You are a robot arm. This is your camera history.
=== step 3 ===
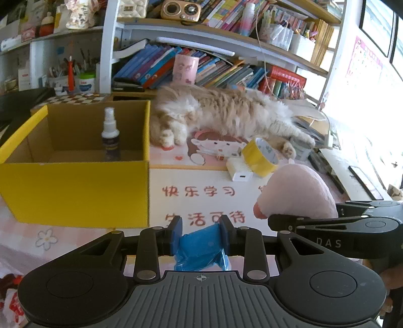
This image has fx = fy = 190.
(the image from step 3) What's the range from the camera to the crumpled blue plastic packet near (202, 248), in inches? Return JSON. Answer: {"value_in": 4.4}
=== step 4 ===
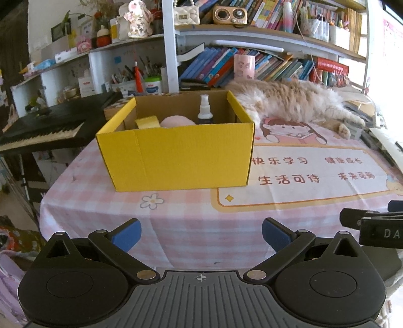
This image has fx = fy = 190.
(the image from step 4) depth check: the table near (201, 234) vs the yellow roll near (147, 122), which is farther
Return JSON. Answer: {"value": "yellow roll"}
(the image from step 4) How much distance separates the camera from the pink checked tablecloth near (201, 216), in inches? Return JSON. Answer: {"value_in": 10.6}
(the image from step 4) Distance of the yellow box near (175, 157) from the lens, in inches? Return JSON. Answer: {"value_in": 10.7}
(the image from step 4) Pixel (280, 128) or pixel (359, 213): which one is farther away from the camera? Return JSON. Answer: {"value": "pixel (280, 128)"}
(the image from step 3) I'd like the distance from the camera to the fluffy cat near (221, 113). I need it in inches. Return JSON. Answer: {"value_in": 20.2}
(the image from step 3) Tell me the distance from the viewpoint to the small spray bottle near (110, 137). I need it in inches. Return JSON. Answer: {"value_in": 11.4}
